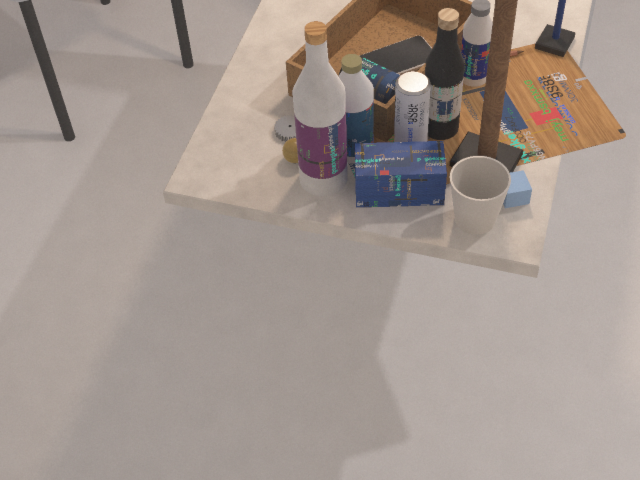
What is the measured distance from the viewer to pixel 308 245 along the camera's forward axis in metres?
2.302

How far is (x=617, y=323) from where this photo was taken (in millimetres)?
2137

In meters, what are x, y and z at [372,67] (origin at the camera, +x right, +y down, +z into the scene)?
(0.086, -0.282, 1.661)

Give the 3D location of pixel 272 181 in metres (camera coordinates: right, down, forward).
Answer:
(-0.075, -0.093, 1.607)

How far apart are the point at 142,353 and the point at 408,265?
610 mm

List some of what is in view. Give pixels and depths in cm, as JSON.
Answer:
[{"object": "bottle", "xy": [320, 118], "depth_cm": 145.2}]

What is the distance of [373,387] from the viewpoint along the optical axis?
81.26 inches

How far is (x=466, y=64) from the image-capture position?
1.695 m

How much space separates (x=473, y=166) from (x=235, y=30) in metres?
1.433

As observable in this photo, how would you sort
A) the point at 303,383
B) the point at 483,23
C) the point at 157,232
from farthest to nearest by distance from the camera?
the point at 157,232
the point at 303,383
the point at 483,23

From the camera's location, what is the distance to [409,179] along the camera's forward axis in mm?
1514

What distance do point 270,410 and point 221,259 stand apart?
0.406 metres

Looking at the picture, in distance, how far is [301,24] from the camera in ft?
6.054

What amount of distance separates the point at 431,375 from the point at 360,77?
78.5 centimetres

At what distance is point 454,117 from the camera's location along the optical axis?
161.7 cm

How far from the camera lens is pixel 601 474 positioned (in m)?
1.926

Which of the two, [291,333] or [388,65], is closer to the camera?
[388,65]

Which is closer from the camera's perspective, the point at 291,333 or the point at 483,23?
the point at 483,23
